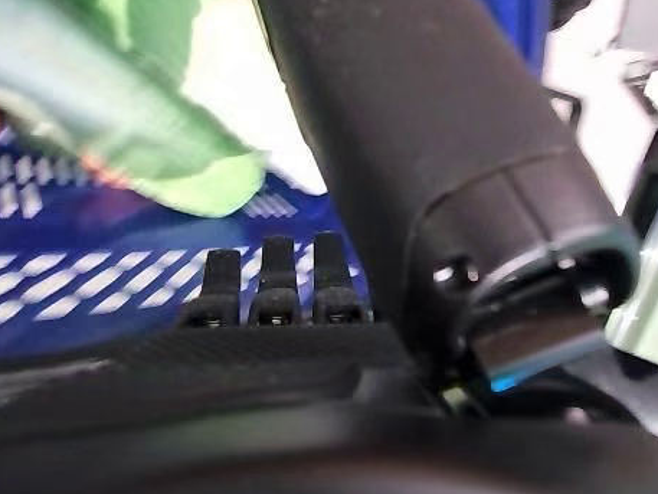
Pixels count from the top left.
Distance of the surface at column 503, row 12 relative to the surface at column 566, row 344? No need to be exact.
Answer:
0.30 meters or so.
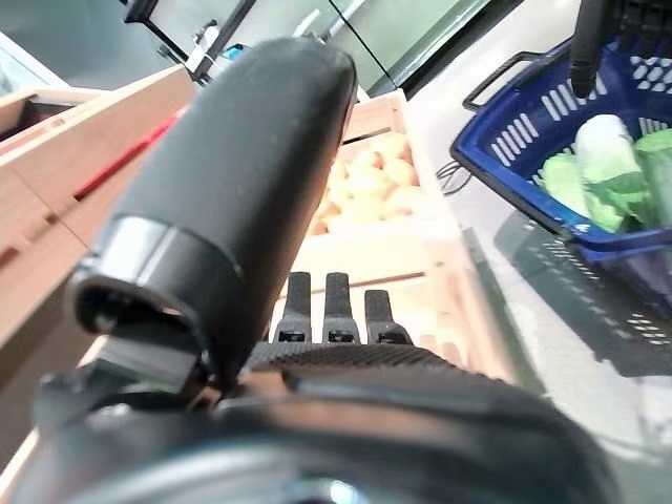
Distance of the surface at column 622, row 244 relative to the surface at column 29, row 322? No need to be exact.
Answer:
0.56 meters or so.
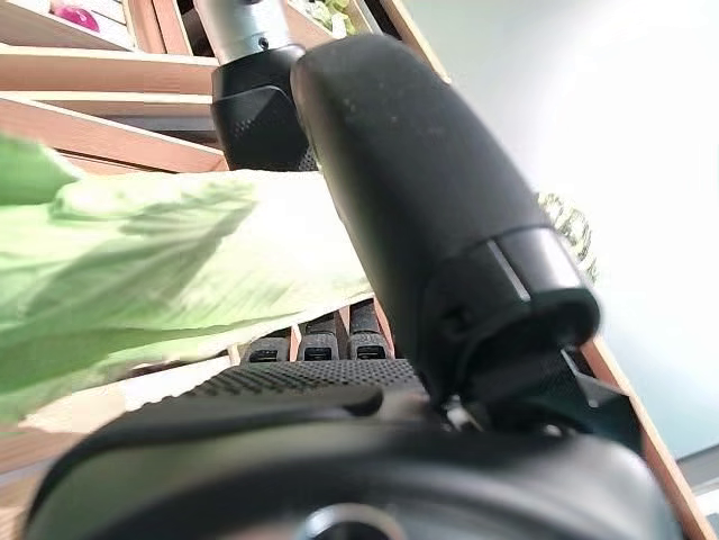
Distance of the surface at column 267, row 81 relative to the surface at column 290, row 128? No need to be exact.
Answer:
0.03 meters or so.
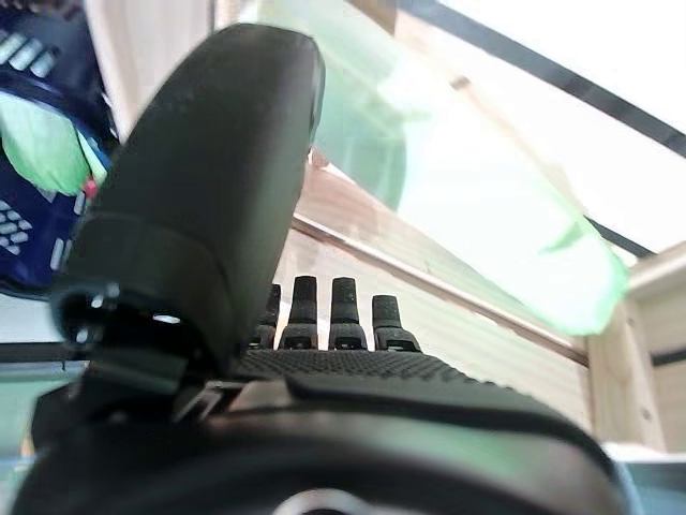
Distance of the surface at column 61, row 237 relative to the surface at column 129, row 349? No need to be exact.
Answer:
0.69 meters or so.
